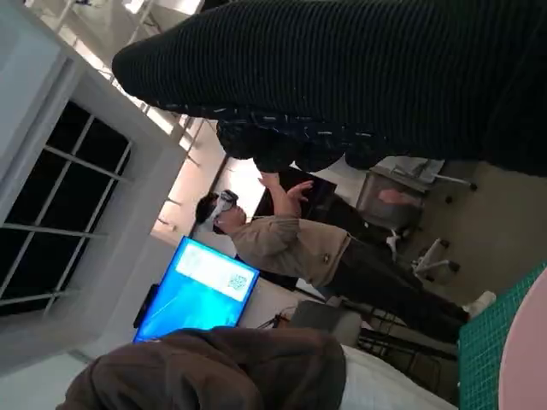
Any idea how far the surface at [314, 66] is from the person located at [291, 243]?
Approx. 128.8 centimetres.
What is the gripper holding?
Nothing that can be seen.
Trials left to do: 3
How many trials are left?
There are 3 trials left.
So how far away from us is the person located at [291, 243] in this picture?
Approx. 134.5 centimetres.
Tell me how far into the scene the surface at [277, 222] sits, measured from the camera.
Approx. 130.9 centimetres.
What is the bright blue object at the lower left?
It is a lit display screen.
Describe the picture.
A sideways view of a room shows a person in a headset and tan top standing near a bright blue screen, with chairs, a dark window, and a ribbed black gripper part at the top.
